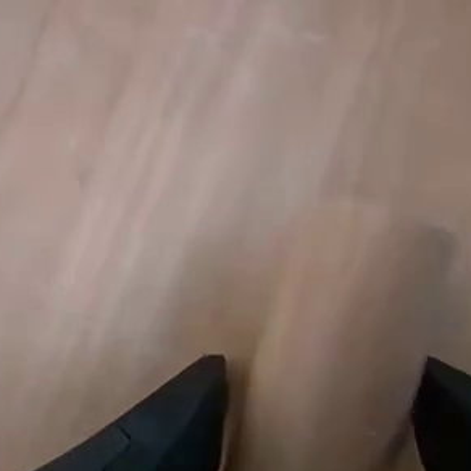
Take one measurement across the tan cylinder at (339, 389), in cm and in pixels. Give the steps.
Physical size ≈ 3.0 cm
Edge pixels: (250, 363), (408, 410)
Apparent size = √((408 - 250)² + (410 - 363)²) = 165 px
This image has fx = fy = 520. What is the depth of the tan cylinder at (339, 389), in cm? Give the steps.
Depth = focal length × physical size / apparent size = 520 × 3.0 / 165 = 9.5 cm
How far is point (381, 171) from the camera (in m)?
0.114
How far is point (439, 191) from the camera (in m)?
0.115
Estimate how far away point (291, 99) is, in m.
0.112
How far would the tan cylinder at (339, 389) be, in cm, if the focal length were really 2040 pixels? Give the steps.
Depth = focal length × physical size / apparent size = 2040 × 3.0 / 165 = 37.1 cm
